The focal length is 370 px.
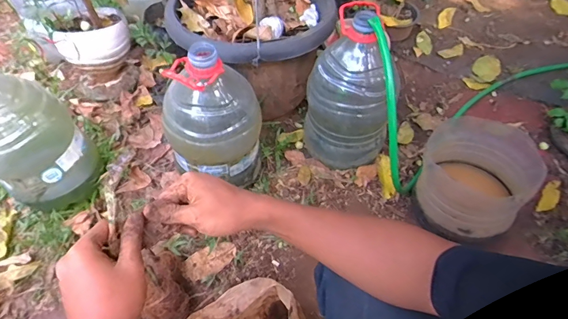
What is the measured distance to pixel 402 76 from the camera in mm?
1457

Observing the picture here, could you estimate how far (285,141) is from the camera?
45.85 inches

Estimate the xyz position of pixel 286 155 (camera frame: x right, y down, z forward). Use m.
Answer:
(0.008, -0.014, 1.207)

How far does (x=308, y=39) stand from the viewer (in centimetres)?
98.0

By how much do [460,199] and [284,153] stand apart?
0.560m

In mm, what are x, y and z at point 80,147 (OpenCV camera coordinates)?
(-555, -32, 1023)

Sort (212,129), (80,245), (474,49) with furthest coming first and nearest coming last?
(474,49)
(212,129)
(80,245)

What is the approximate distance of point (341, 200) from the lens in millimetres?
1108

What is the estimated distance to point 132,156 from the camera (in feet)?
3.873

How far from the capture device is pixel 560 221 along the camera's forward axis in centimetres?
103.1

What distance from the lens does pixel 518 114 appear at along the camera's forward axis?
4.252 feet

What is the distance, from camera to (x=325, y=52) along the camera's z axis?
96.7cm

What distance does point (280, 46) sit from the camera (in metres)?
0.956

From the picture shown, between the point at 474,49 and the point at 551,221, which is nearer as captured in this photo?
the point at 551,221

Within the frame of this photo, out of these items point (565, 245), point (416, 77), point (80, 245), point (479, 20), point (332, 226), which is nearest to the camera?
point (80, 245)

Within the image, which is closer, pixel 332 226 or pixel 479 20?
pixel 332 226

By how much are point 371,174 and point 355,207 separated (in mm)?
114

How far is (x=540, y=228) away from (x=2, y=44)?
2.248m

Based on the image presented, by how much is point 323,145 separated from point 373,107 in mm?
200

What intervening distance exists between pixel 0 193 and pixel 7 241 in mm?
187

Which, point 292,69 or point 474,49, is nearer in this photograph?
point 292,69

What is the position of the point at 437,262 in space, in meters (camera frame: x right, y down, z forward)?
(0.173, 0.116, 0.422)

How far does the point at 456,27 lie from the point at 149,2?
4.602 feet
